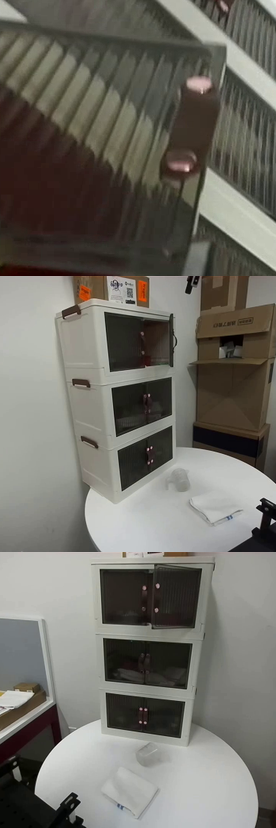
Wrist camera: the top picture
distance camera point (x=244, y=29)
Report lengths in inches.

Around 31.8 inches.

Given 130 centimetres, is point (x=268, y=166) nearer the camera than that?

Yes.

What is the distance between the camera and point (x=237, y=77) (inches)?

Around 27.4 inches.

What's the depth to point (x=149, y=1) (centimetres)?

Around 67.2 centimetres.

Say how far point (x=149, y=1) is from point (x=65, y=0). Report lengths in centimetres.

Around 12.5 centimetres.

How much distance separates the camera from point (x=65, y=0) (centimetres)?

Around 57.5 centimetres.

